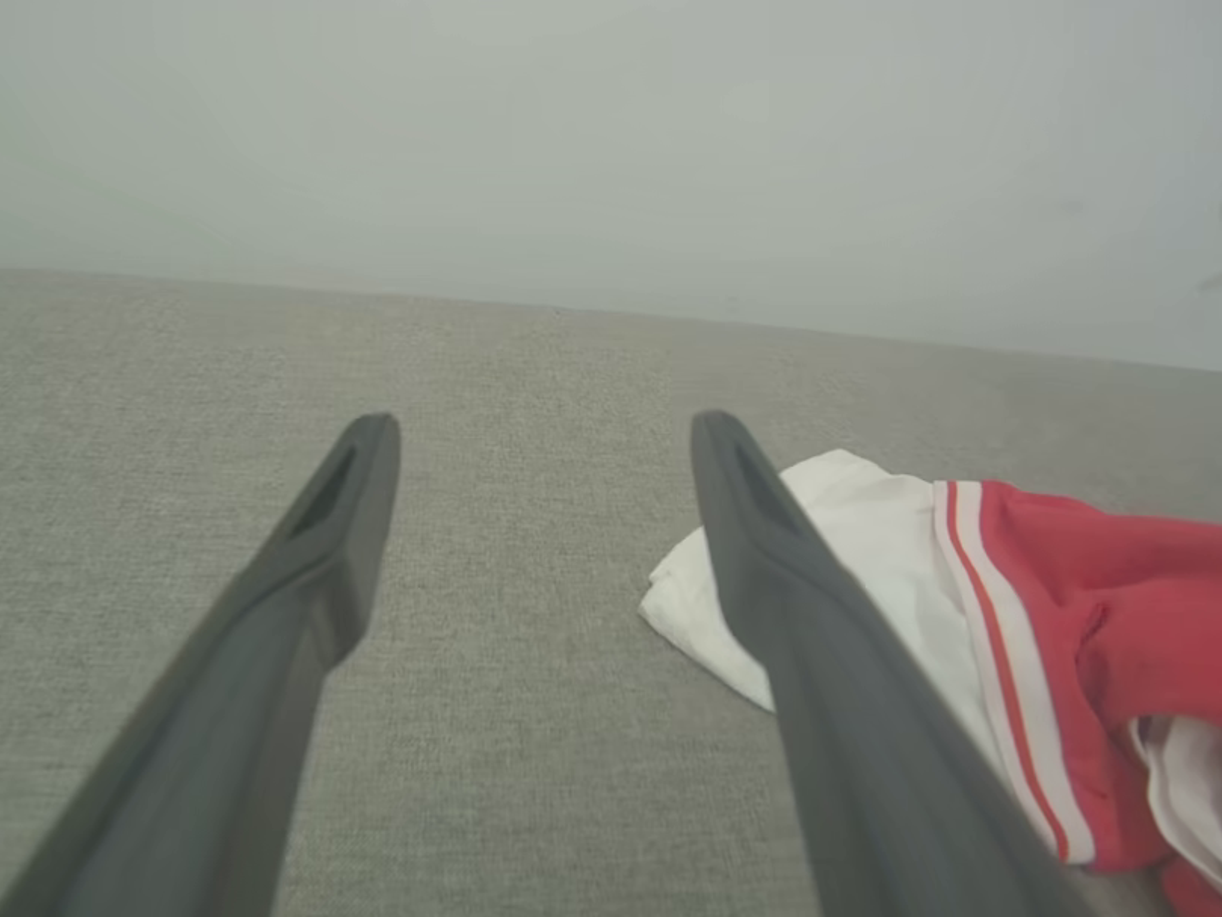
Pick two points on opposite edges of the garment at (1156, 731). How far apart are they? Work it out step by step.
Real span ≈ 10.2 cm
Opposite edges: (1133, 866), (1194, 522)
Span in pixels = √((1194 - 1133)² + (866 - 522)²) = 349 px
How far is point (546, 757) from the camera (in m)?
0.197
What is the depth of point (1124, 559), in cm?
22.7
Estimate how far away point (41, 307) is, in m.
0.367
